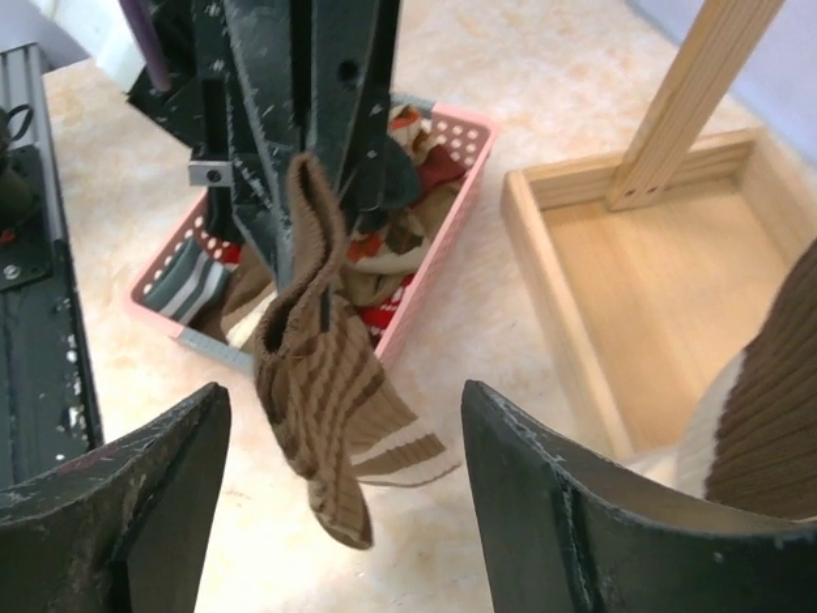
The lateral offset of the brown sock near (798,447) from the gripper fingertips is 0.117 m right.
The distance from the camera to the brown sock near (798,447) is 0.144 m.
